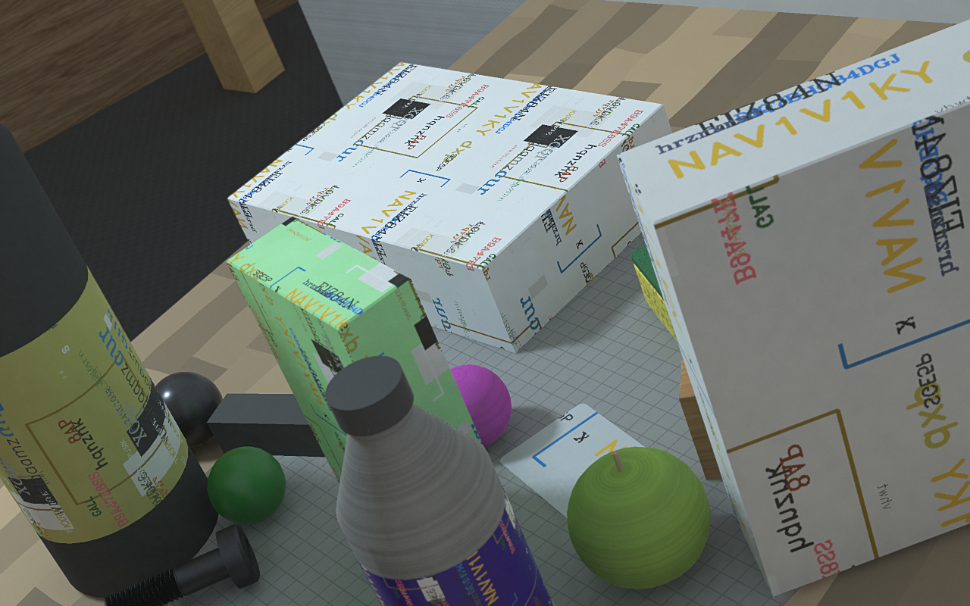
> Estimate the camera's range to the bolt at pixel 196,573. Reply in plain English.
The distance from the camera to the bolt at pixel 196,573 comes out to 79.4 cm.
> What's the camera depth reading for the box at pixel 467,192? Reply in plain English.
From the lens, the box at pixel 467,192 is about 92.2 cm away.
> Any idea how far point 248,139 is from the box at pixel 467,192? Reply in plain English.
Between point 248,139 and the box at pixel 467,192, the distance is 214.2 cm.
